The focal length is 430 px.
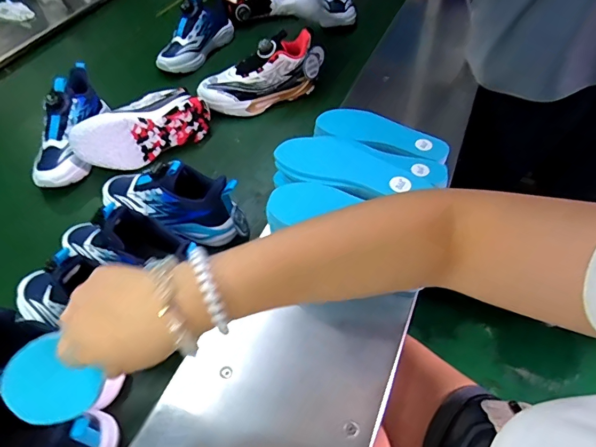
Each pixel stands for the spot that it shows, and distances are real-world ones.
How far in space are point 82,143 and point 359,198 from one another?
1.565ft

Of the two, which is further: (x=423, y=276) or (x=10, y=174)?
(x=10, y=174)

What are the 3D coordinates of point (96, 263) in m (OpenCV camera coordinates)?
(-0.236, 0.047, 0.501)

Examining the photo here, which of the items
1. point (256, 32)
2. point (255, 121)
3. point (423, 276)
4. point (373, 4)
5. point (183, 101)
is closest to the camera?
point (423, 276)

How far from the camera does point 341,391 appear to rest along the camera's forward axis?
68.2 centimetres

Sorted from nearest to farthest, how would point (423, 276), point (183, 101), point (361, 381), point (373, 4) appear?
point (423, 276)
point (361, 381)
point (183, 101)
point (373, 4)

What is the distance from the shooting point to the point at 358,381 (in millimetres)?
673

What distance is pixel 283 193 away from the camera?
53.9 cm

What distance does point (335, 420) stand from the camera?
0.684 m

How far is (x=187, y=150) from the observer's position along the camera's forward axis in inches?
30.96

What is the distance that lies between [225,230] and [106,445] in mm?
299

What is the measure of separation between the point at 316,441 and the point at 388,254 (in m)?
0.494

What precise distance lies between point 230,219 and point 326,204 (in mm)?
160

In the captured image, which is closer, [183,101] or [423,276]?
[423,276]

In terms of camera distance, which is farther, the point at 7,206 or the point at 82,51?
the point at 82,51

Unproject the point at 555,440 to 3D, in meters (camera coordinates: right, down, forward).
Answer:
(0.145, 0.123, 0.241)

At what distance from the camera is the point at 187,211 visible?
2.013 ft

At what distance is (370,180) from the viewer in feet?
1.778

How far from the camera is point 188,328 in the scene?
278 millimetres

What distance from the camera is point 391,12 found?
4.441ft

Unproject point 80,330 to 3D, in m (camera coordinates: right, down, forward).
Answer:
(-0.150, 0.074, 0.295)

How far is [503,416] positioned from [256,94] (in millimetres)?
669

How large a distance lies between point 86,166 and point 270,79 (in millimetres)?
368
